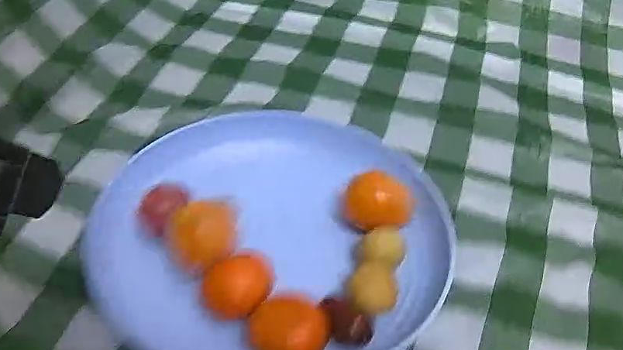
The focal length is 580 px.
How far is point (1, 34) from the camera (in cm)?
37.3
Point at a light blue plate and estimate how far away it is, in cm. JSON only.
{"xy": [284, 167], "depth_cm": 37.1}
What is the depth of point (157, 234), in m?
0.321
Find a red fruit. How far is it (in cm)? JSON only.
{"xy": [155, 209], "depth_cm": 32.0}
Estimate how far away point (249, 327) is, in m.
0.277
